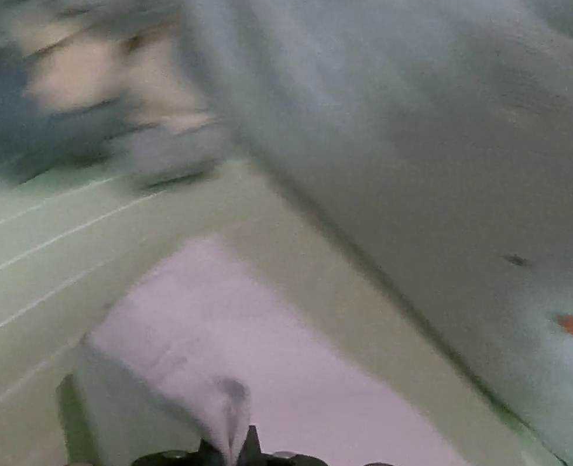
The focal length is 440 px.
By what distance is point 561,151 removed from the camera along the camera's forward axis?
39.4 cm

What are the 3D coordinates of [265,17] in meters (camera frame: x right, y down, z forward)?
(-0.019, -0.278, 0.509)

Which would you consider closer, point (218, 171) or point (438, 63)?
point (438, 63)

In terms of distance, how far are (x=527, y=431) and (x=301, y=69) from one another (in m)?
0.606

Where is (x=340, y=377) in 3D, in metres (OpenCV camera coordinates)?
(0.051, 0.129, 0.378)

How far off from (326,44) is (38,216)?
371 millimetres

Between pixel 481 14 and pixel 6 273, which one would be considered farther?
pixel 481 14

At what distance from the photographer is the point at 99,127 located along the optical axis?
0.354 meters

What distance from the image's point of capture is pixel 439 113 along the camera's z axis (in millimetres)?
453

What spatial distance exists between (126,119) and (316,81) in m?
0.250

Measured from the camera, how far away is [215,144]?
513 mm

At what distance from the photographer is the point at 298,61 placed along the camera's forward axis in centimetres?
52.5

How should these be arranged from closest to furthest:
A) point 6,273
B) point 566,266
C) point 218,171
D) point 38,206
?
point 6,273
point 38,206
point 566,266
point 218,171

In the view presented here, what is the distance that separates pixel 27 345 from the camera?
0.765 feet

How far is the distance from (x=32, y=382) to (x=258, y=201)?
37.3 centimetres

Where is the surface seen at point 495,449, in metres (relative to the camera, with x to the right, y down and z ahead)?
(0.273, 0.254, 0.452)

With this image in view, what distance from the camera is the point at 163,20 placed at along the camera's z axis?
41.4 centimetres

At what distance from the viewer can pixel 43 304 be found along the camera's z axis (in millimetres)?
263

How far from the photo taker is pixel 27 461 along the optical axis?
180mm

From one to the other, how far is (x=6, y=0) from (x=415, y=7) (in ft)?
1.331

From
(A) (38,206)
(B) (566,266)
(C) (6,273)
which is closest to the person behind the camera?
(C) (6,273)

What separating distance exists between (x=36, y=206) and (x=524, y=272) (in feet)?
1.651
